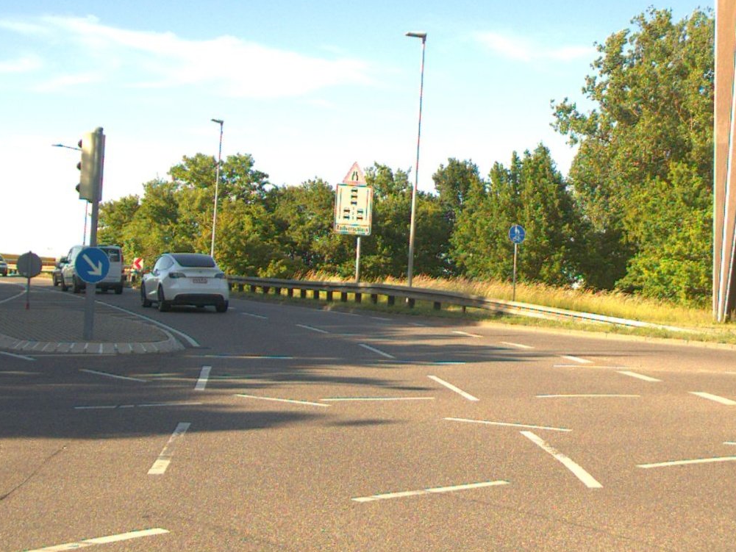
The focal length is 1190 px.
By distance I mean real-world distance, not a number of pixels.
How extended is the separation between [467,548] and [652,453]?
4.40 meters

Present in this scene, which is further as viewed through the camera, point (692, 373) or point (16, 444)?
point (692, 373)

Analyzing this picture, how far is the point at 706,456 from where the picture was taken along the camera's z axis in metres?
10.5

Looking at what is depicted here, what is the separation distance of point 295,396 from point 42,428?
13.0 ft

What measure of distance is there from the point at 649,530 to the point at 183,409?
22.9 feet

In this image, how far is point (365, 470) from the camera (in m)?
9.50

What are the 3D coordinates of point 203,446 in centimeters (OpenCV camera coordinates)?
(-143, 141, 1043)

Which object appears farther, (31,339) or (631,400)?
(31,339)

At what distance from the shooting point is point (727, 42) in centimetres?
4044

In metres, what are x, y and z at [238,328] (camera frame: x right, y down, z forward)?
(-2.97, 1.17, 27.61)

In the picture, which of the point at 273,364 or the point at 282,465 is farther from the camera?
the point at 273,364

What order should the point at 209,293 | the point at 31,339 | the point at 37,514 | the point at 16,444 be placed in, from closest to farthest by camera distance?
the point at 37,514, the point at 16,444, the point at 31,339, the point at 209,293

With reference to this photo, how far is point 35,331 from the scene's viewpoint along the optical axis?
75.1ft

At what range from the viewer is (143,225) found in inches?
2863

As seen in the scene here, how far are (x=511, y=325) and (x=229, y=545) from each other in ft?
76.1

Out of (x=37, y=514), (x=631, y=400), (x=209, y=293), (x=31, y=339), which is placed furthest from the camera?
(x=209, y=293)

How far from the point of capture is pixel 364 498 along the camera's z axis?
328 inches

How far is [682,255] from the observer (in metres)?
77.9

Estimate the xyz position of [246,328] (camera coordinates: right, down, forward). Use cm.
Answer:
(-279, 117, 2762)

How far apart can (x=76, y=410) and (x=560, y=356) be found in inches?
448

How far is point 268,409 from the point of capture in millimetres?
13458

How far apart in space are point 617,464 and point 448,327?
19.7 meters

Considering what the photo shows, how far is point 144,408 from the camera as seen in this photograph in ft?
43.0
